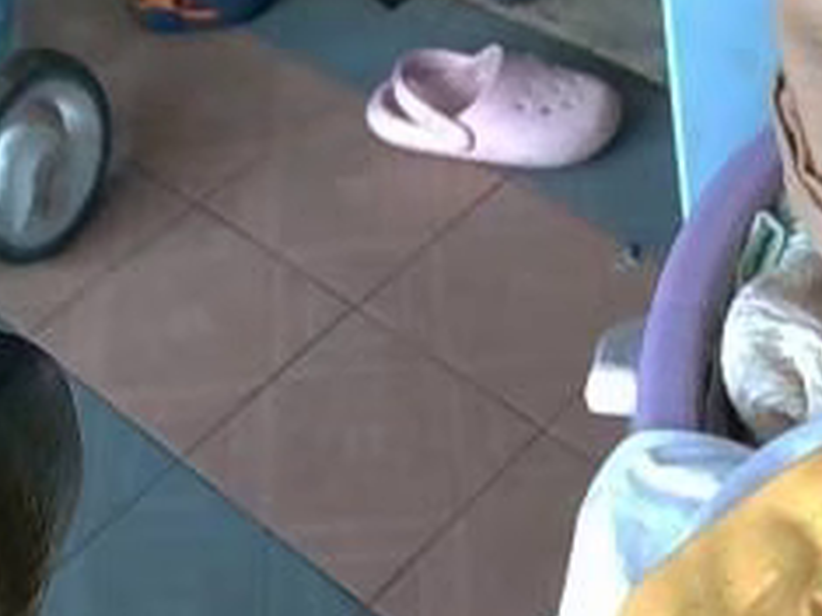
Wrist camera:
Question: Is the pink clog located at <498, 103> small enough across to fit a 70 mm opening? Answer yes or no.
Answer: No

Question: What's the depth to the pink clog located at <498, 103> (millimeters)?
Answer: 1151 mm

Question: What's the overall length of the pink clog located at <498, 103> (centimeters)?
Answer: 20.4 cm

